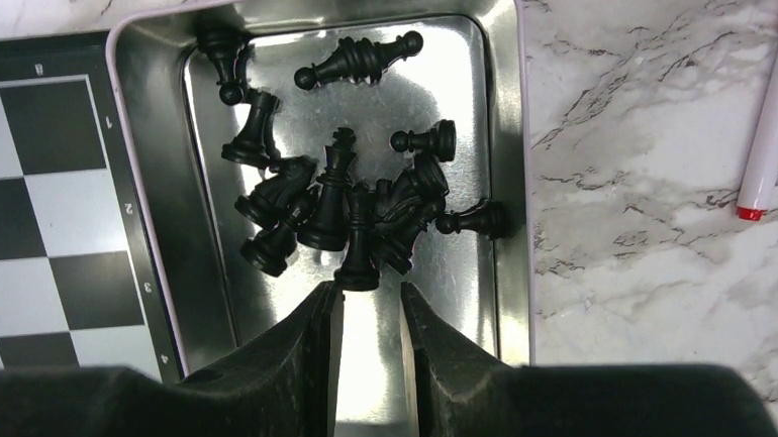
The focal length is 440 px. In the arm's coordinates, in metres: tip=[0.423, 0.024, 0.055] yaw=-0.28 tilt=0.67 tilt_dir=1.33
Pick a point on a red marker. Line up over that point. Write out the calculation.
Red marker: at (765, 171)
Where the gripper would land: (373, 276)
Offset right in the picture: about 0.150 m
Offset up in the picture: about 0.038 m
Picture right, in the arm's axes = (cos(yaw), sin(yaw)) = (cos(-0.28), sin(-0.28)) = (0.961, -0.276)
Picture up, in the arm's axes = (-sin(yaw), cos(yaw)) = (0.276, 0.961)
Move = offset right * picture right + offset up * picture up = 0.150 * (0.961, -0.276) + 0.038 * (0.276, 0.961) = (0.155, -0.005) m
Goal = tip + move = (0.423, 0.024) + (0.155, -0.005) = (0.578, 0.019) m
Length of the move = sqrt(0.155^2 + (-0.005)^2) = 0.155 m
Lined up already (within 0.02 m)? 0.155 >= 0.02, so no
